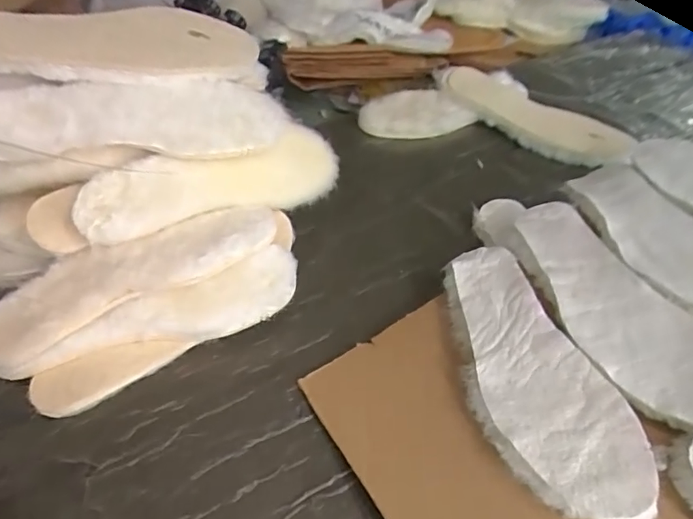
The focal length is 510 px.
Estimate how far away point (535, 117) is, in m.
0.71
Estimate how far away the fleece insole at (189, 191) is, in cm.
50.5
